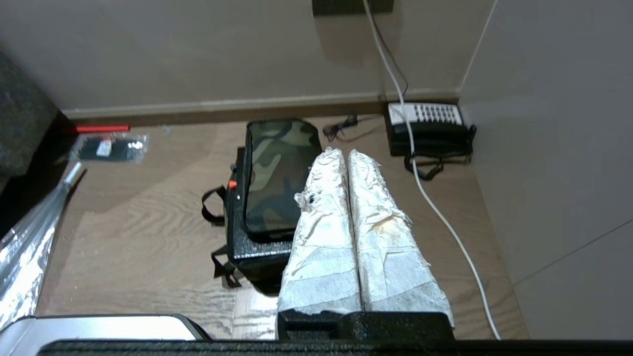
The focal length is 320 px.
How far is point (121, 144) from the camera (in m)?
0.957
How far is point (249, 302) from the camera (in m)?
0.700
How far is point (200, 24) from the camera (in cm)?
72.4
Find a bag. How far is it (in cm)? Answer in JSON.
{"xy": [280, 152], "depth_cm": 70.1}
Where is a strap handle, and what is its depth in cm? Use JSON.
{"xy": [216, 219], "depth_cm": 80.0}
